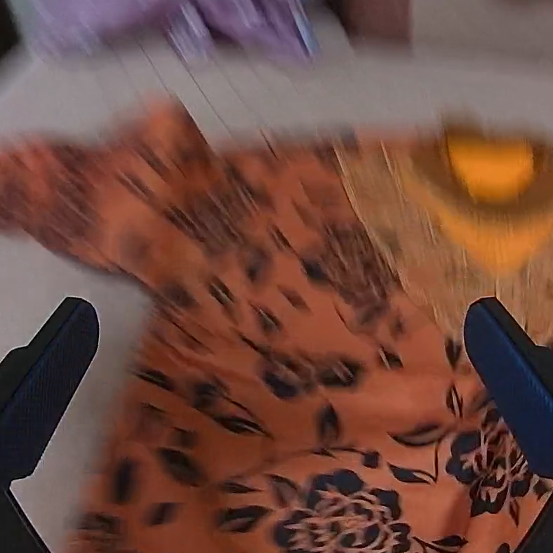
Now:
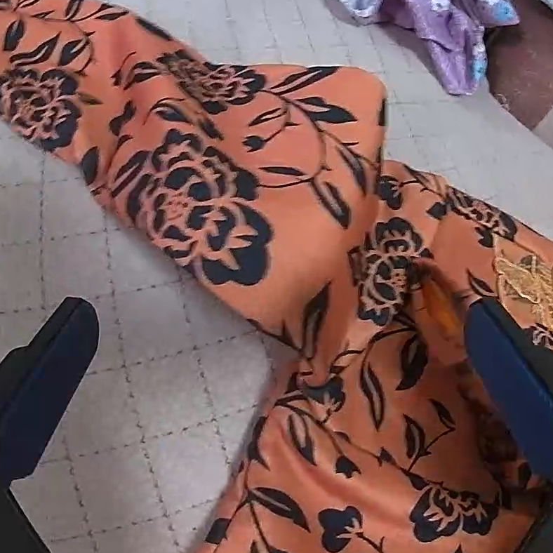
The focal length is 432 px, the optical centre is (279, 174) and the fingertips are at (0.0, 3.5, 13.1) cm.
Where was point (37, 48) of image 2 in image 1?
[4, 188]
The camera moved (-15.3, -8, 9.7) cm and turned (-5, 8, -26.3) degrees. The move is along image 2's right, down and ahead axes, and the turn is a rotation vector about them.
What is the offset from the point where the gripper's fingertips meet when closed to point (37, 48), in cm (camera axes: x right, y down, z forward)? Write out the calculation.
Match in image 1: (4, 188)
Lens distortion: too large to triangulate
Estimated depth: about 24.2 cm
Right of the camera: about -15.8 cm
Down from the camera: about -8.3 cm
From the fingertips = (right, down, depth) - fingertips = (-15.8, -8.3, 24.2) - (0.0, 3.5, 13.1) = (-15.8, -11.8, 11.1) cm
Between the fingers? no
